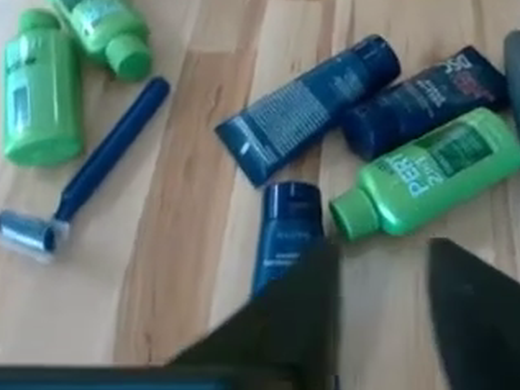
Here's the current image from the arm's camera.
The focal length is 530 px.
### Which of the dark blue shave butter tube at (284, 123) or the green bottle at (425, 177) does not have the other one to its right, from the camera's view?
The green bottle

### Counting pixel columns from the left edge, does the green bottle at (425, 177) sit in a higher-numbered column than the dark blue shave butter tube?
Yes

